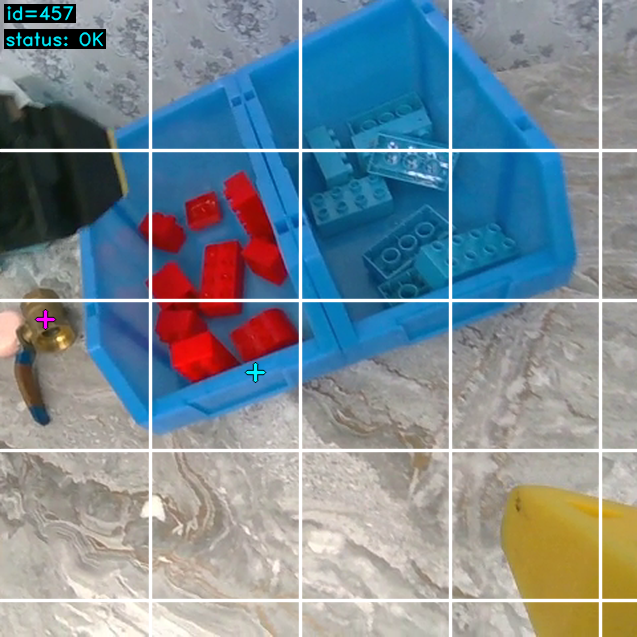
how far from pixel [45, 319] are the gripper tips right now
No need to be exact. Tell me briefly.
Distance from the fingertips to pixel [45, 319]: 428 mm.
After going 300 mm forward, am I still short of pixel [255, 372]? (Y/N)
N
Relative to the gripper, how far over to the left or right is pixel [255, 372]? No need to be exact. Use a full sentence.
To line the gripper up with pixel [255, 372], it needs to move 8 mm right.
